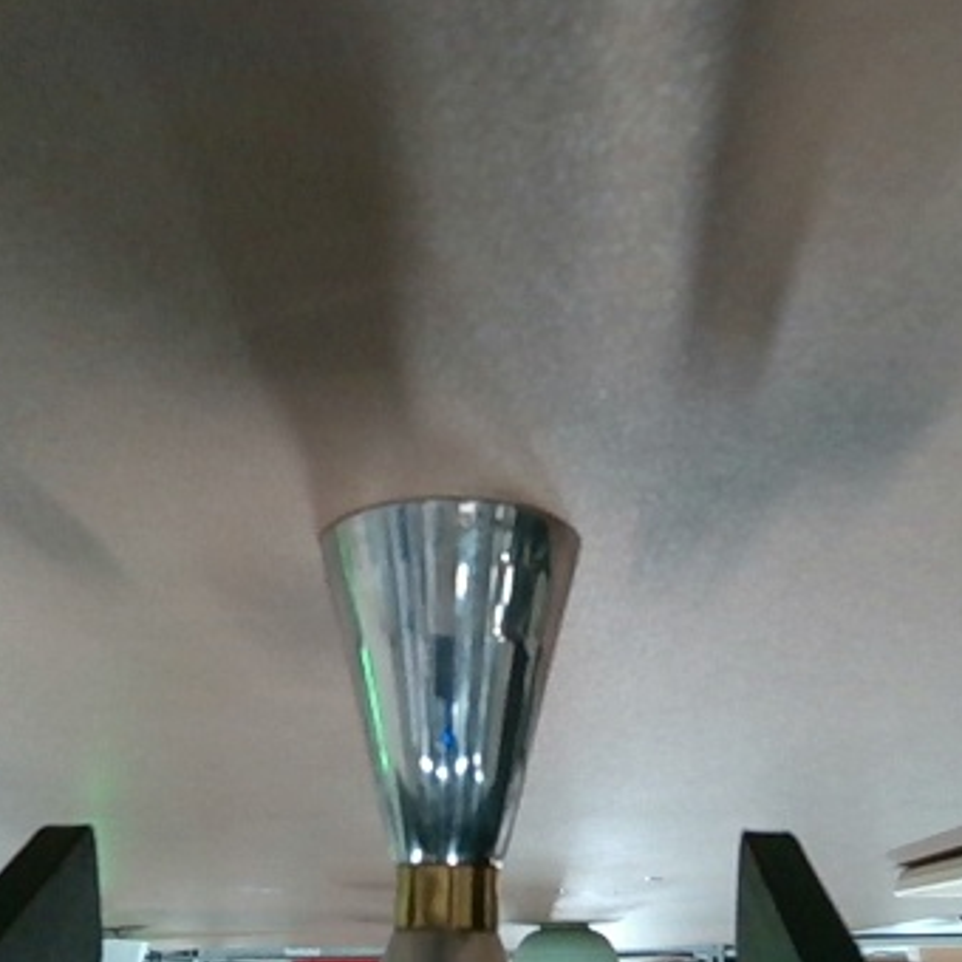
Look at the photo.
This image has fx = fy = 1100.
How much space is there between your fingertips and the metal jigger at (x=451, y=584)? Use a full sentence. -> The separation between the fingertips and the metal jigger at (x=451, y=584) measures 4.9 centimeters.
